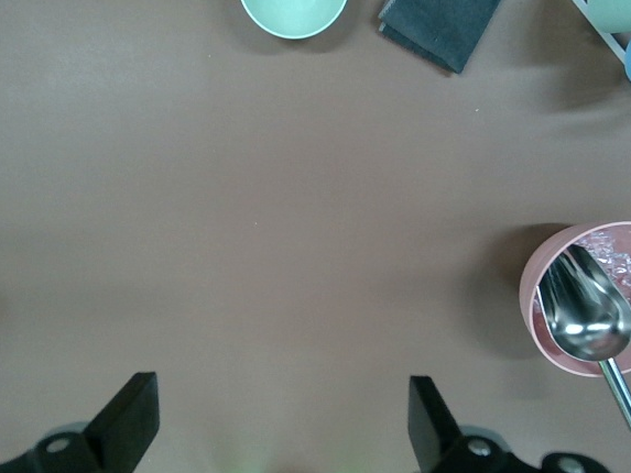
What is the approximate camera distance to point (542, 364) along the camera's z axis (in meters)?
0.622

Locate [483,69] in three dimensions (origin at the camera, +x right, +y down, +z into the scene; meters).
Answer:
(0.206, -0.204, 0.515)

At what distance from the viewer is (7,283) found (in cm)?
57.9

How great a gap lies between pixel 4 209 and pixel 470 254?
24.43 inches

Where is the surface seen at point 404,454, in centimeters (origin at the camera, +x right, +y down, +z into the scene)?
(13.8, 33.9, 66.1)

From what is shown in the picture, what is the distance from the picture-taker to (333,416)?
0.642 metres

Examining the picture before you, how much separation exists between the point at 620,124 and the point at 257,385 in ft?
1.975

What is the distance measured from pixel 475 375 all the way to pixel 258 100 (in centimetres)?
49.2

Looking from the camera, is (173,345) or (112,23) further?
(173,345)

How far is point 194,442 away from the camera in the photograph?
2.137 feet

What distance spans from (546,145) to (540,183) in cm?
4.8

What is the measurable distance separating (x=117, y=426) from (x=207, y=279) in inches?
18.55

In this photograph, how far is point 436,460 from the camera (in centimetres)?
11.4

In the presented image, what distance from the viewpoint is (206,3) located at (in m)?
0.492

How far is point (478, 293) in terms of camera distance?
59.2cm

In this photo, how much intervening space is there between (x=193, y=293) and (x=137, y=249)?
0.095 metres

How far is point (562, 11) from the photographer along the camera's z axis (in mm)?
499

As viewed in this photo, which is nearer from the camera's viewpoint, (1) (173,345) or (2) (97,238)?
(2) (97,238)

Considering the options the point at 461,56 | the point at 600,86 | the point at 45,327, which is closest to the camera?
the point at 461,56

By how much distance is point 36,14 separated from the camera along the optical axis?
19.40 inches

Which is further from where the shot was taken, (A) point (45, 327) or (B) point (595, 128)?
(A) point (45, 327)

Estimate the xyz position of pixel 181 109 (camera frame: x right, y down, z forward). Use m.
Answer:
(-0.166, -0.157, 0.522)

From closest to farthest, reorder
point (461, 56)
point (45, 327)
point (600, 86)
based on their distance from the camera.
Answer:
point (461, 56), point (600, 86), point (45, 327)
